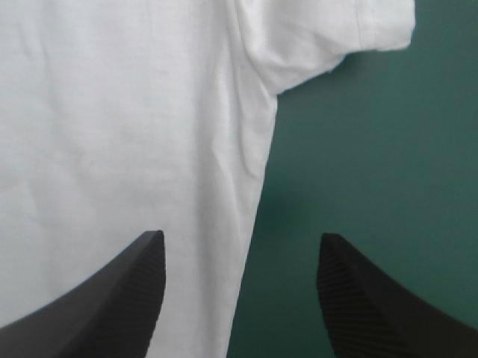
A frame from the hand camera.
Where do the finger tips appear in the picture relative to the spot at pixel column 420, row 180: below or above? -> The finger tips appear below the spot at pixel column 420, row 180 in the picture.
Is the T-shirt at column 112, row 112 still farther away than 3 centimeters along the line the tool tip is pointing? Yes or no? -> yes
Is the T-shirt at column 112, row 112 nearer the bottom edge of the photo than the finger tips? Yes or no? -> No.
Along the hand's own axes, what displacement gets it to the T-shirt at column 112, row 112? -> The gripper should go 64 millimeters to the left, 31 millimeters up and 78 millimeters forward.
